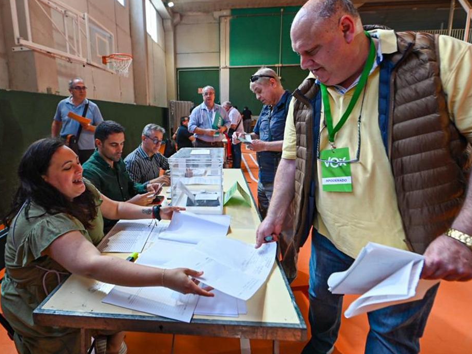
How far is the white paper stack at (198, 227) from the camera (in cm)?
125.0
